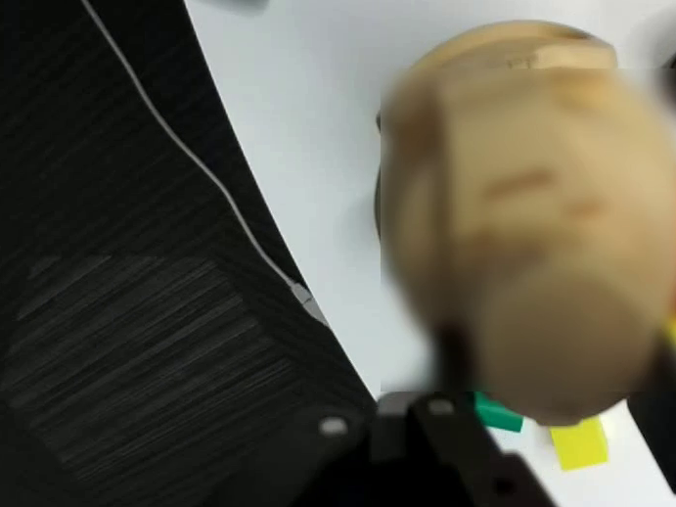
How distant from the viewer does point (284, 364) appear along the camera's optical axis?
144.7 cm

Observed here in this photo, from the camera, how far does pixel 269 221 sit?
1362 millimetres

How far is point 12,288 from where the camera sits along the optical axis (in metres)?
1.572

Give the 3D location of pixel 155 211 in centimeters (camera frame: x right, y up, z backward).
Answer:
(-34.2, 7.7, -141.3)

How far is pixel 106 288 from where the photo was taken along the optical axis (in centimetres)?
150.6

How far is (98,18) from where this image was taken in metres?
1.317

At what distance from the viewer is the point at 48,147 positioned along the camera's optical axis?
1.431 meters

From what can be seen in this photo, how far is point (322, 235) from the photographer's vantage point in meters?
0.443

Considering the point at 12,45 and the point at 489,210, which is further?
the point at 12,45

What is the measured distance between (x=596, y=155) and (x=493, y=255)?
3.2 cm

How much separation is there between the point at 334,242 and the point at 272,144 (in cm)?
6.8

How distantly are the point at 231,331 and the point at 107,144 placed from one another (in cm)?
41.8

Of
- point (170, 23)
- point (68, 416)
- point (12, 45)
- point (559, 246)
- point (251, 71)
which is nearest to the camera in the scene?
point (559, 246)

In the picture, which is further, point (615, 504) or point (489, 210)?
point (615, 504)

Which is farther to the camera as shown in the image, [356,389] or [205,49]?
[356,389]

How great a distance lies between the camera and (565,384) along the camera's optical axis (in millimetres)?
150

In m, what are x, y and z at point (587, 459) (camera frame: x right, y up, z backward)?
(0.153, -0.127, -0.422)

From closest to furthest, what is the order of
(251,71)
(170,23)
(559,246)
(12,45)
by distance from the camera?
(559,246)
(251,71)
(170,23)
(12,45)

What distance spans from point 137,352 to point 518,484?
1.523m

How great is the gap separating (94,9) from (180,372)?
70.5 centimetres

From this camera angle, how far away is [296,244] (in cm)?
44.9

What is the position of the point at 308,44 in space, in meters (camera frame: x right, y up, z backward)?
(-0.015, 0.115, -0.408)

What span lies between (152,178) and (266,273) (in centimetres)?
27.3
